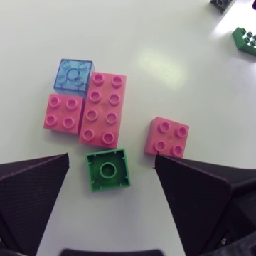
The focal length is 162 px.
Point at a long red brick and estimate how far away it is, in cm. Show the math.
Location: (103, 110)
Endpoints: (97, 145), (109, 73)
Size in the image = sqrt((109 - 97)^2 + (145 - 73)^2) = 73 px
True size: about 6.2 cm
Depth = focal length * true size / size in the image = 162 * 6.2 / 73 = 13.8 cm
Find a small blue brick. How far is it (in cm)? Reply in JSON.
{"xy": [74, 75], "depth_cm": 14.0}
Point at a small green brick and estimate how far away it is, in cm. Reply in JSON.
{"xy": [108, 170], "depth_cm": 12.6}
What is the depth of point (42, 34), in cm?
17.2
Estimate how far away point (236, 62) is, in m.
0.161
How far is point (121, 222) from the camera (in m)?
0.132
